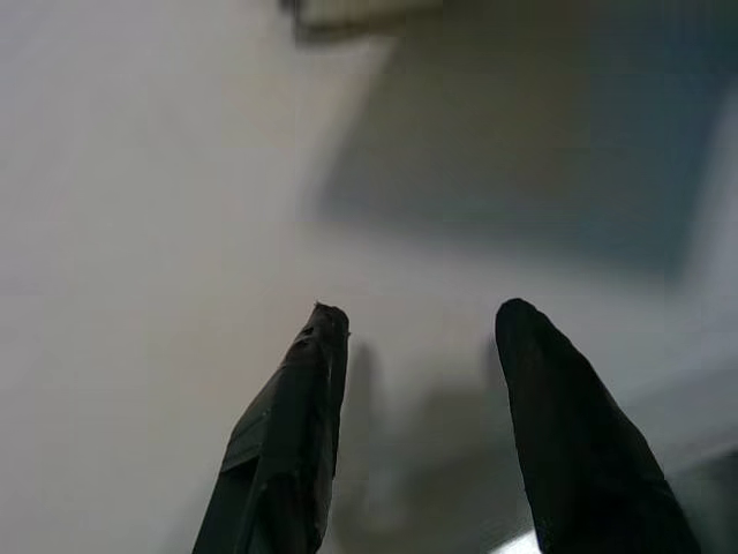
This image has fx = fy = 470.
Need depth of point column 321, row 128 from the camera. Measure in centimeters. 22.1 cm.
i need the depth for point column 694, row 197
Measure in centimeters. 16.5 cm.
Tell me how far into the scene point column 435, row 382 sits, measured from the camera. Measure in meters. 0.151 m.
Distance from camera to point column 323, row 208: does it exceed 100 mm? Yep.
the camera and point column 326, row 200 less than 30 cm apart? Yep.
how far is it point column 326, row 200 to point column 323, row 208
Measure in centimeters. 0.4 cm.
